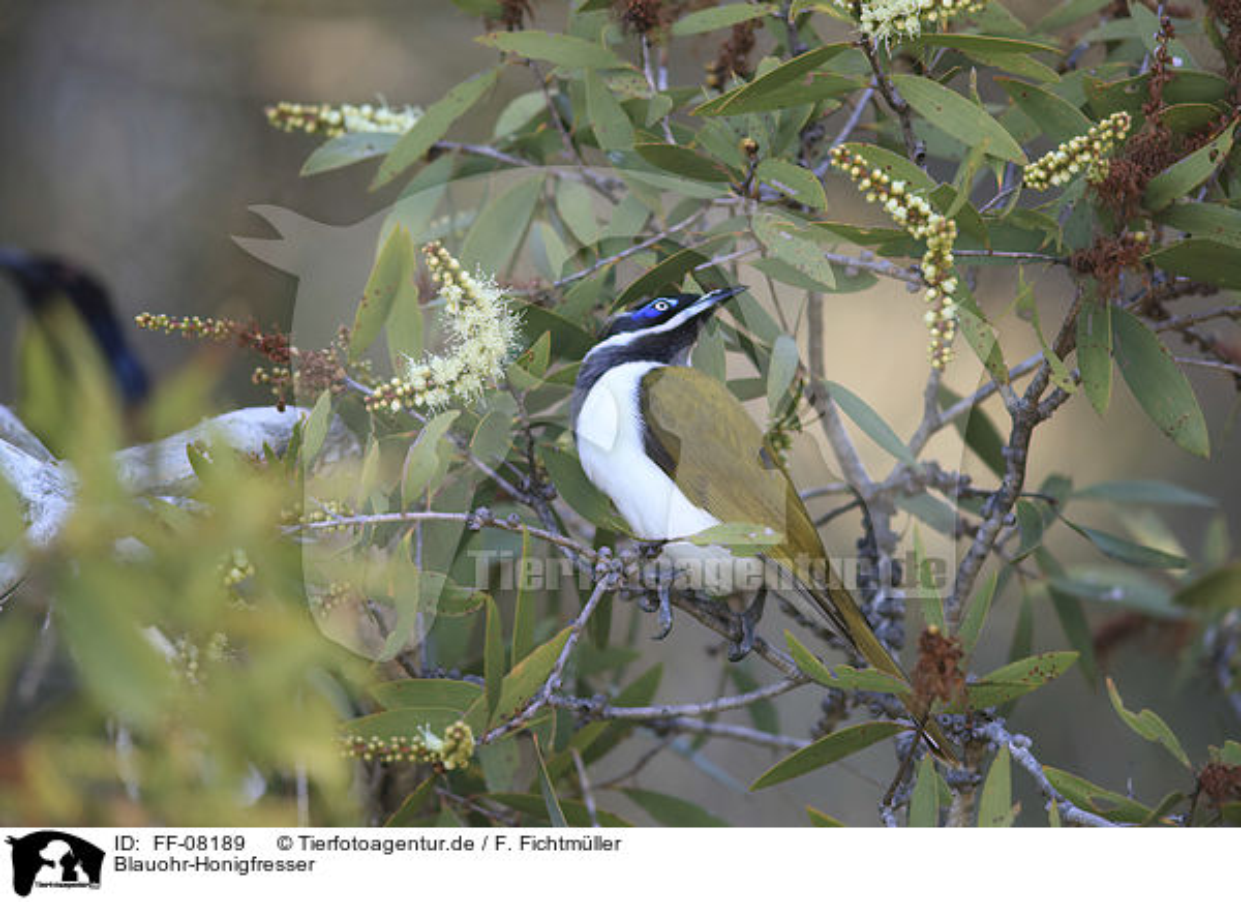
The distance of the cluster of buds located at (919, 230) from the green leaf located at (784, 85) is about 9.3 cm.
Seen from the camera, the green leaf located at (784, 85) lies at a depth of 80.6 cm.
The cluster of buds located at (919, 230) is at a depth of 77.9 cm.
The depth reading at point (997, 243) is 84.6 cm.
